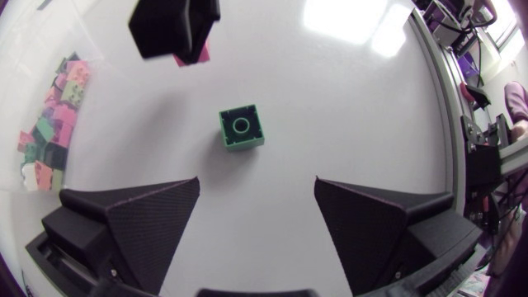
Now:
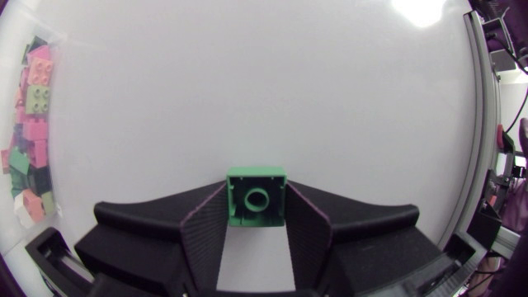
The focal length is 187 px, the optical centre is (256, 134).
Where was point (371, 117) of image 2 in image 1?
[319, 87]
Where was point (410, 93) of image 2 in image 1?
[350, 72]
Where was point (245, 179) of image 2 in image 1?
[230, 112]
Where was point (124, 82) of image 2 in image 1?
[153, 81]
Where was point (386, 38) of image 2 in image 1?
[324, 43]
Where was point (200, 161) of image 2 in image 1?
[202, 121]
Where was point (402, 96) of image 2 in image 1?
[342, 74]
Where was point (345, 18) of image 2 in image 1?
[292, 37]
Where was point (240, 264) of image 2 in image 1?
[231, 214]
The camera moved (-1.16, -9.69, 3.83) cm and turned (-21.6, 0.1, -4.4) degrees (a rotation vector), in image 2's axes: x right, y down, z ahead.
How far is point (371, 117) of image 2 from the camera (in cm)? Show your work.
Same point in image 1: (319, 87)
Lens distortion: too large to triangulate
Estimated depth ≈ 11.8 cm
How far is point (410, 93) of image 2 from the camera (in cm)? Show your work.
Same point in image 1: (350, 72)
Lens distortion: too large to triangulate
Estimated depth ≈ 11.7 cm
